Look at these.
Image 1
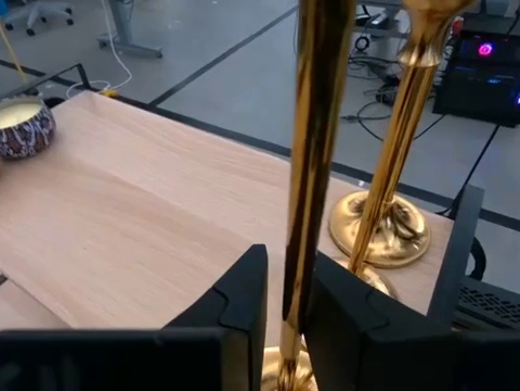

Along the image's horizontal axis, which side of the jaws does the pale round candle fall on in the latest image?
left
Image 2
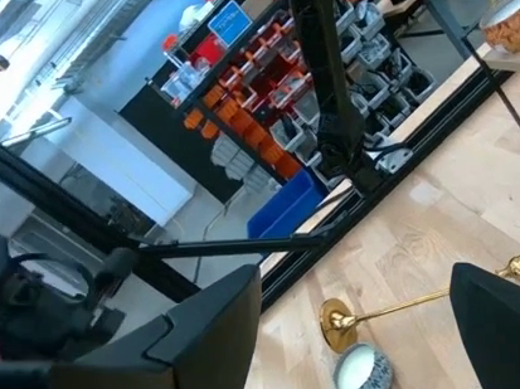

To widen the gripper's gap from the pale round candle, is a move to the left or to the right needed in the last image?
left
